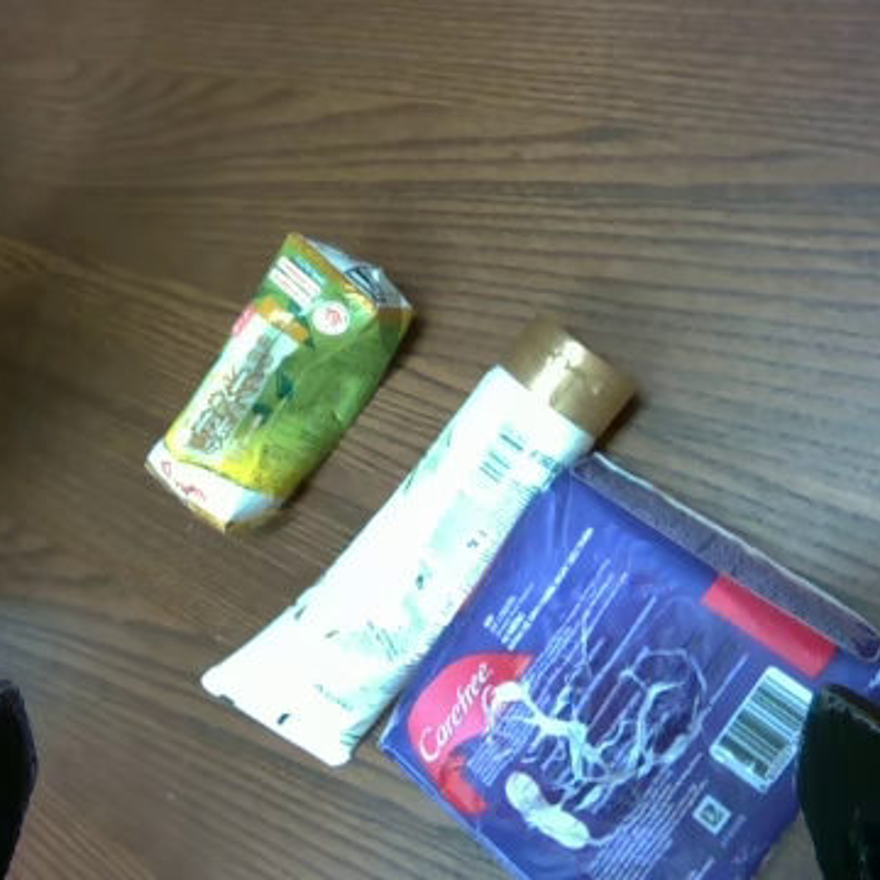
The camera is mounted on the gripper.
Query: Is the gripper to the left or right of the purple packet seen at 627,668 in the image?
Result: Left
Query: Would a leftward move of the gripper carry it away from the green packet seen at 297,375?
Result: No
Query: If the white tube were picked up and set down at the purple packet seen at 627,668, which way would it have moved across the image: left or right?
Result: Right
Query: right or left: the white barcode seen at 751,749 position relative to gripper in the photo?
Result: Right
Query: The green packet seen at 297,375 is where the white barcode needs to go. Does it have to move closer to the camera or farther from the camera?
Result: Farther
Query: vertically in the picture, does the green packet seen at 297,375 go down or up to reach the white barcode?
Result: Down
